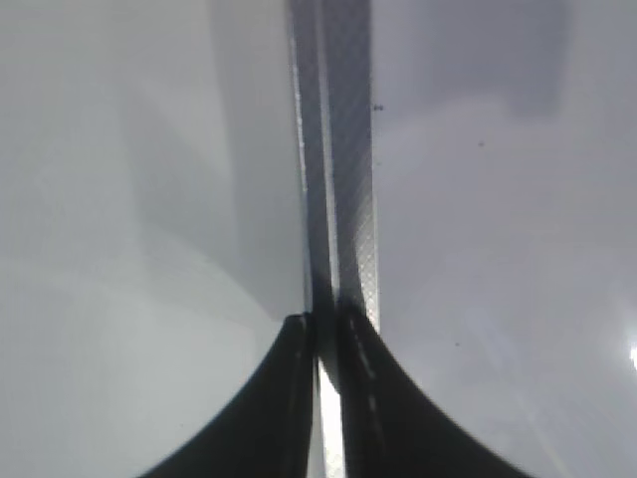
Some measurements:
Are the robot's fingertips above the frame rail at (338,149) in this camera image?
No.
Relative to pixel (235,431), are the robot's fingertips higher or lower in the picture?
In the picture, the robot's fingertips appear higher than pixel (235,431).
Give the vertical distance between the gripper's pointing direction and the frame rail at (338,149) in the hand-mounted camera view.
Estimate: 45 mm up.
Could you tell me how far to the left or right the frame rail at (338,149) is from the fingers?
Looks like 3 mm right.
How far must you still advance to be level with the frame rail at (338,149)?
It's 22 mm.
